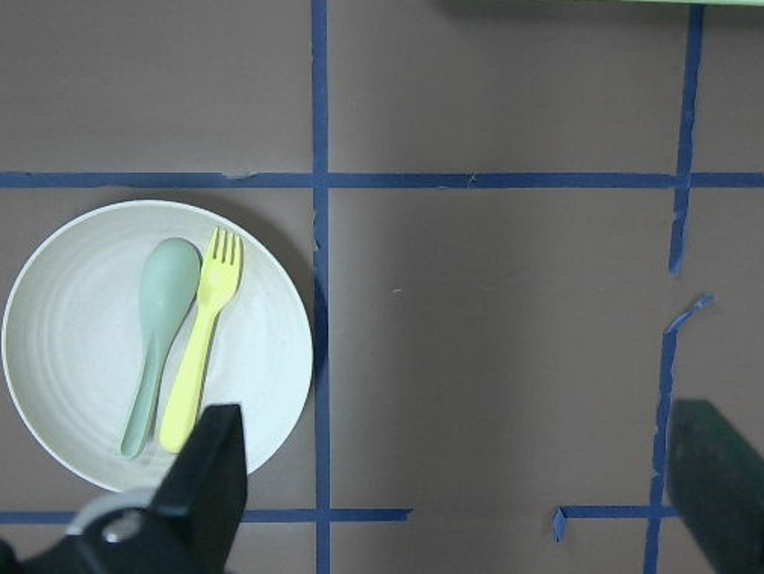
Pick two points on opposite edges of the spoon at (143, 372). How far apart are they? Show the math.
True span ≈ 15.4 cm
Opposite edges: (122, 453), (180, 240)
Apparent span = √((180 - 122)² + (453 - 240)²) = 221 px
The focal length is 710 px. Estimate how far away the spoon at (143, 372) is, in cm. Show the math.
Distance = focal length × true span / apparent span = 710 × 15.4 / 221 = 49.5 cm
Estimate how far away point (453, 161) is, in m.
0.457
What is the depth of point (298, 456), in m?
0.493
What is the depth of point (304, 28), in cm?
44.0
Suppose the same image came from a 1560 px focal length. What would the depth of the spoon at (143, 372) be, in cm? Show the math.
Distance = focal length × true span / apparent span = 1560 × 15.4 / 221 = 108.7 cm
